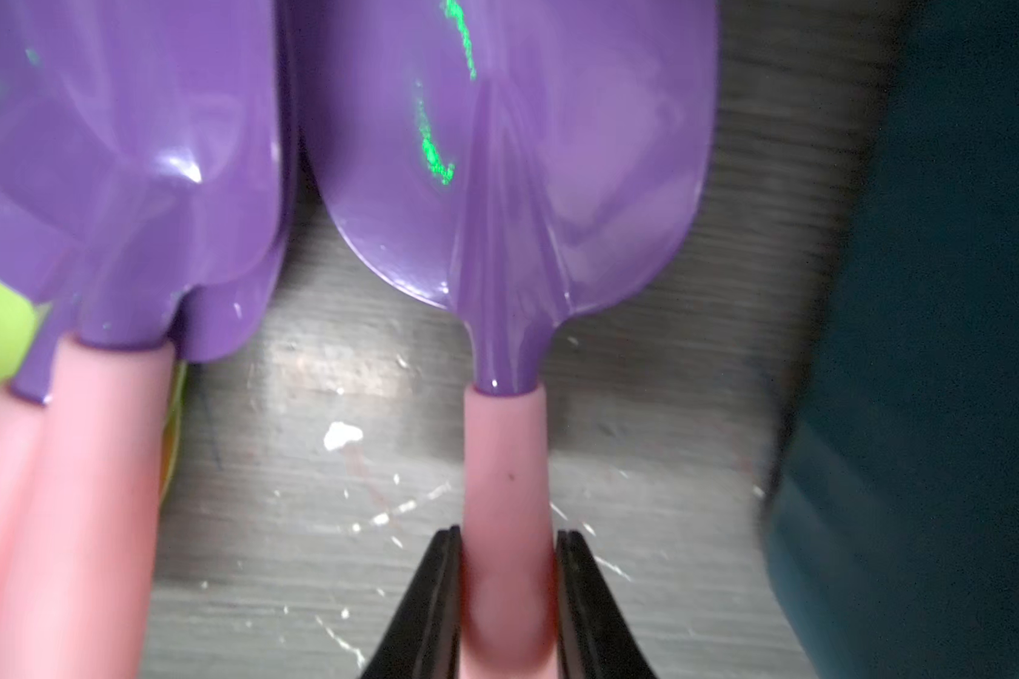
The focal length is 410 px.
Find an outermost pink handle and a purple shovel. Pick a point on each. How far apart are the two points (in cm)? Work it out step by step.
Outermost pink handle: pixel (508, 538), depth ≈ 7.9 cm
Purple shovel: pixel (508, 83), depth ≈ 7.1 cm
Offset in the image plane ≈ 7.8 cm
Depth offset = 7.9 − 7.1 = 0.8 cm
Total distance = √(offset in the image plane² + depth offset²) = √(7.8² + 0.8²) = 7.8 cm
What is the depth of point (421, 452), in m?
0.114
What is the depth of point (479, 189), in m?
0.075
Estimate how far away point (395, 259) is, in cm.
8.1
